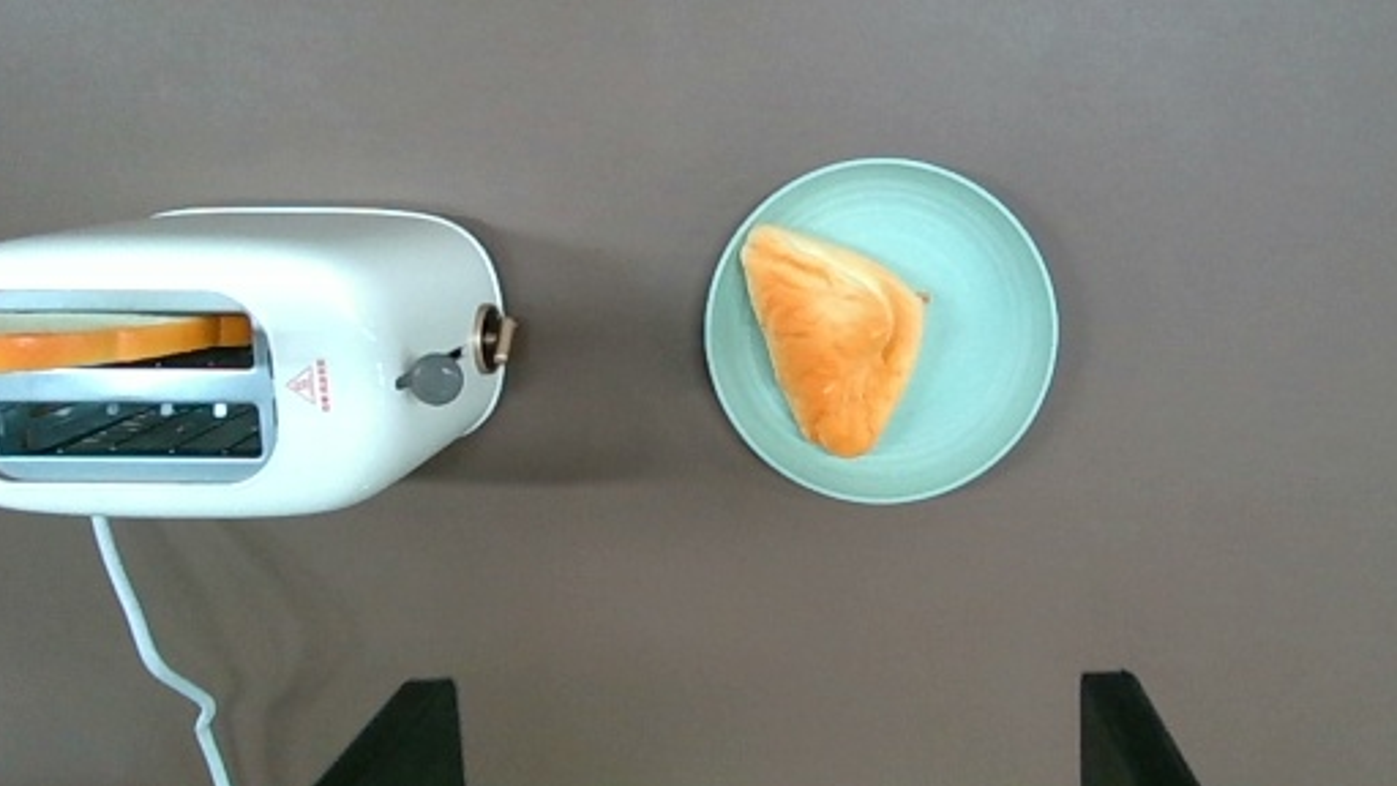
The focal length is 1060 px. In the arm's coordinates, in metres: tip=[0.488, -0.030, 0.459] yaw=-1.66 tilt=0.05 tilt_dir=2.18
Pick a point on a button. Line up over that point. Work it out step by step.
Button: at (435, 380)
Spot straight below the gripper: (862, 277)
Gap right in the picture ≈ -0.196 m
Gap up in the picture ≈ -0.031 m
Picture right, in the arm's axes = (cos(yaw), sin(yaw)) = (cos(-1.66), sin(-1.66)) = (-0.089, -0.996)
Picture up, in the arm's axes = (-sin(yaw), cos(yaw)) = (0.996, -0.089)
Move = gap right * picture right + gap up * picture up = -0.196 * (-0.089, -0.996) + (-0.031) * (0.996, -0.089) = (-0.013, 0.198) m
New position = tip + move = (0.488, -0.030) + (-0.013, 0.198) = (0.475, 0.168) m
Distance to move = sqrt((-0.013)^2 + 0.198^2) = 0.198 m
Lined up before the move (within 0.02 m)? 0.198 >= 0.02, so no
